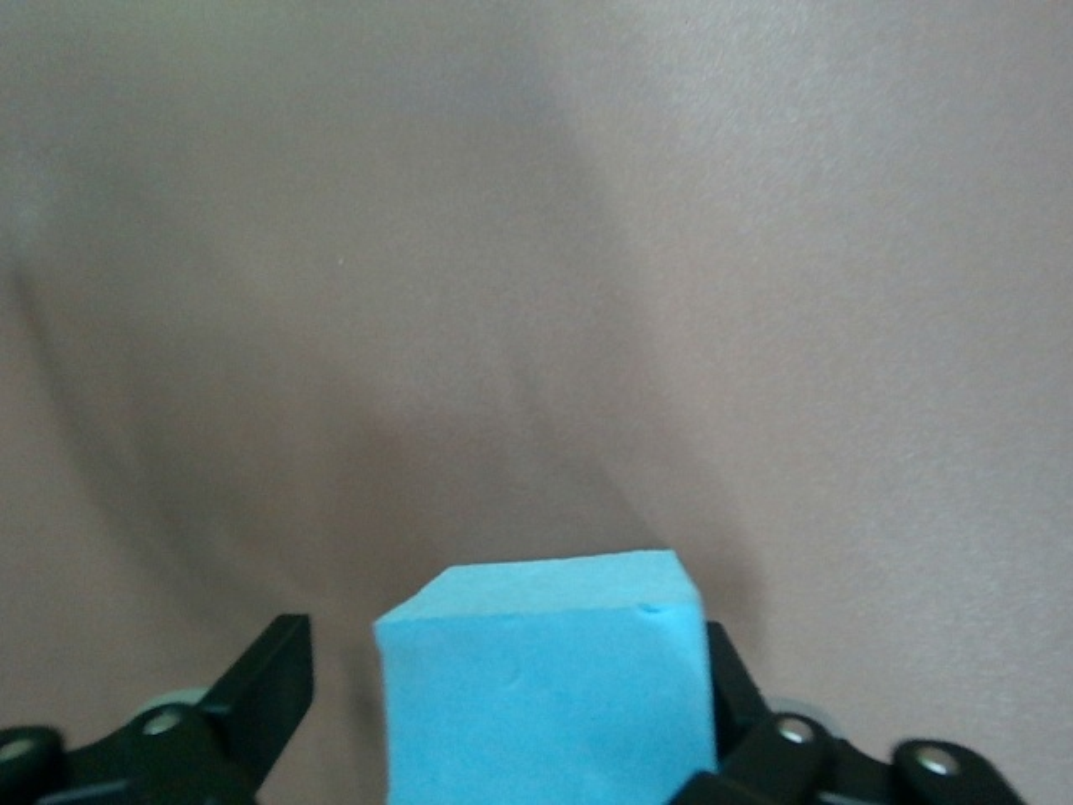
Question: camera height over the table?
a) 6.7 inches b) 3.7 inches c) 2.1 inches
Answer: a) 6.7 inches

